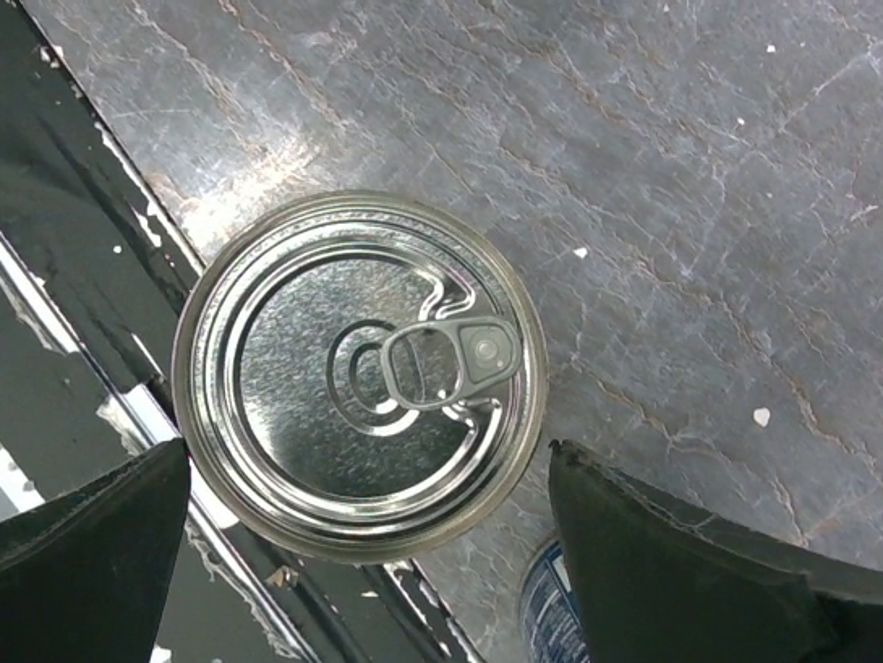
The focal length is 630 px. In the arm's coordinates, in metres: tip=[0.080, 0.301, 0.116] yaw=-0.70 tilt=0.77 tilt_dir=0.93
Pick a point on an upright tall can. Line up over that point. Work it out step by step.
Upright tall can: at (362, 376)
Spot straight below the gripper: (366, 462)
Gap right in the image ~ 0.000 m
Gap up in the image ~ 0.021 m
Image right, in the arm's axes = (cos(yaw), sin(yaw)) = (cos(-0.70), sin(-0.70)) = (0.765, -0.644)
Image up, in the arm's axes = (-sin(yaw), cos(yaw)) = (0.644, 0.765)
Move = gap right * image right + gap up * image up = 0.000 * (0.765, -0.644) + 0.021 * (0.644, 0.765) = (0.014, 0.016) m
Target = tip + move = (0.080, 0.301) + (0.014, 0.016) = (0.094, 0.317) m
Length of the move = sqrt(0.014**2 + 0.016**2) = 0.021 m
Already lined up (within 0.02 m)? 0.021 >= 0.02, so no
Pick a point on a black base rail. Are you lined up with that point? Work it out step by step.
Black base rail: at (2, 195)
Spot straight below the gripper: (366, 462)
Gap right in the image ~ -0.151 m
Gap up in the image ~ 0.081 m
Image right, in the arm's axes = (cos(yaw), sin(yaw)) = (cos(-0.70), sin(-0.70)) = (0.765, -0.644)
Image up, in the arm's axes = (-sin(yaw), cos(yaw)) = (0.644, 0.765)
Move = gap right * image right + gap up * image up = -0.151 * (0.765, -0.644) + 0.081 * (0.644, 0.765) = (-0.063, 0.159) m
Target = tip + move = (0.080, 0.301) + (-0.063, 0.159) = (0.017, 0.460) m
Length of the move = sqrt((-0.063)**2 + 0.159**2) = 0.171 m
Lined up (within 0.02 m)? 0.171 >= 0.02, so no
